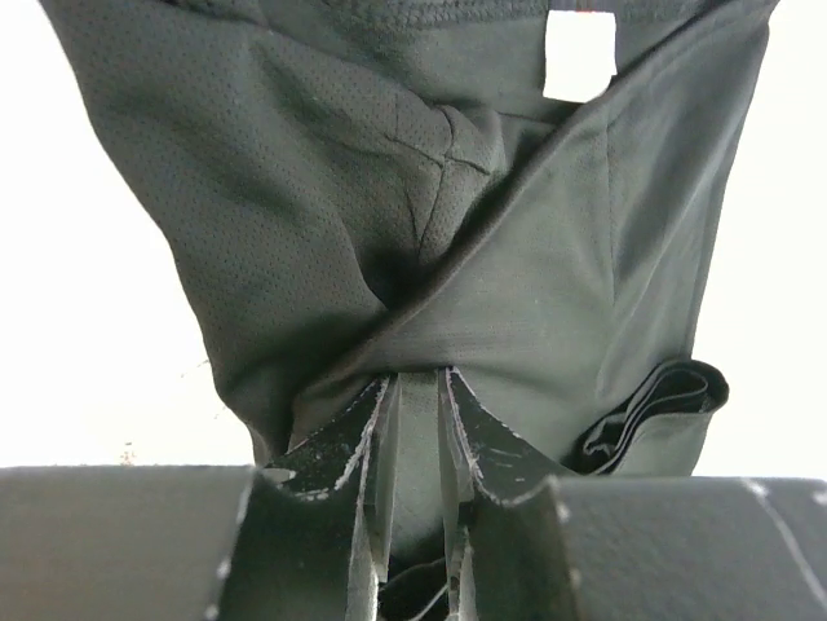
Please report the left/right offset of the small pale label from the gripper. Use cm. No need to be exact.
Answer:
right 5 centimetres
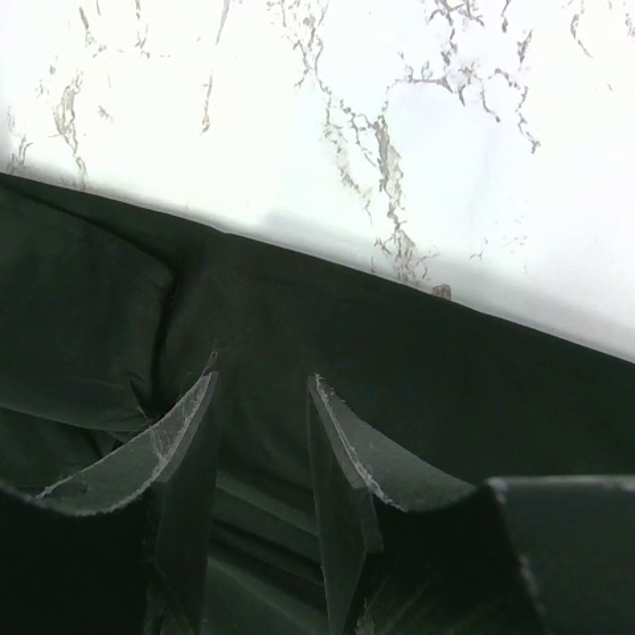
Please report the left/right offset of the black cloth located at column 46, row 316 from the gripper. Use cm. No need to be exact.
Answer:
left 10 centimetres
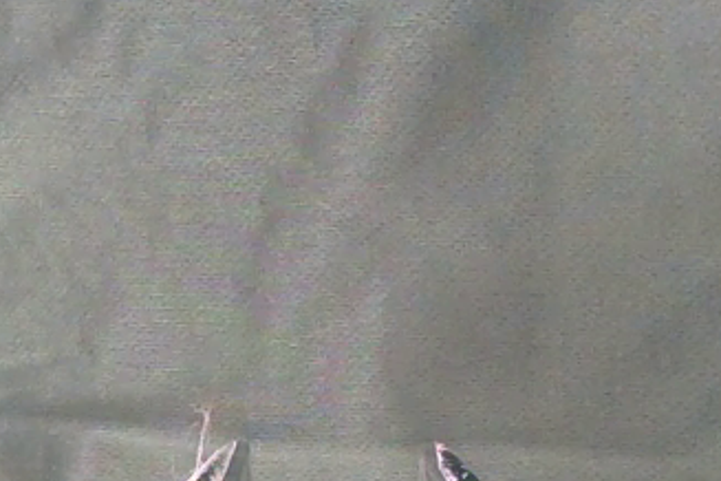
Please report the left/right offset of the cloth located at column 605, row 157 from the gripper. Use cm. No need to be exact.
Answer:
right 6 centimetres
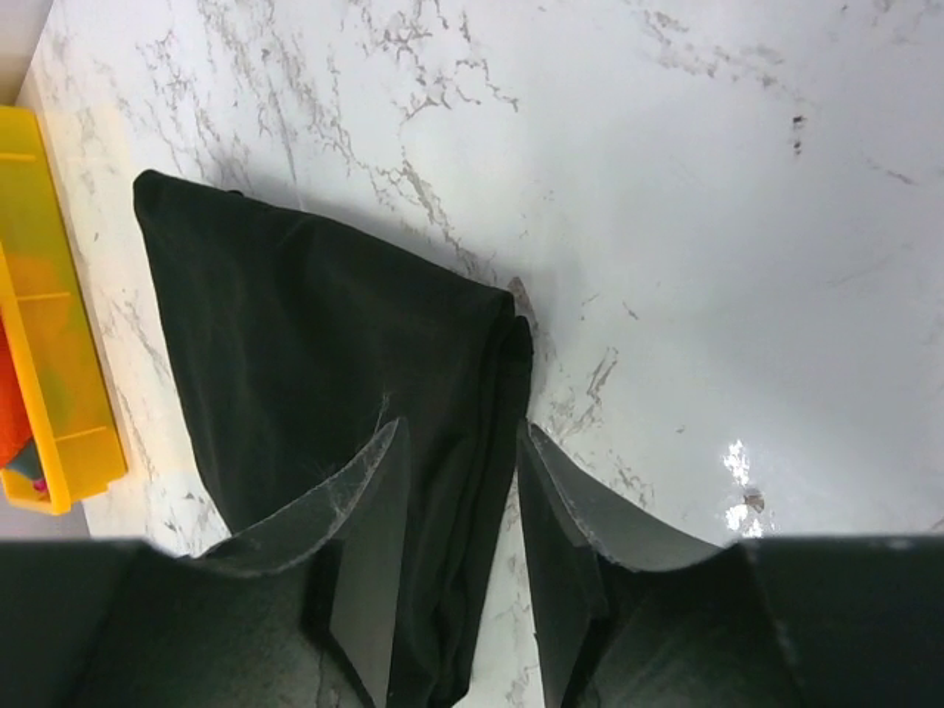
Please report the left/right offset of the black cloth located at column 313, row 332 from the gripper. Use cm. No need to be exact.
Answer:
left 6 centimetres
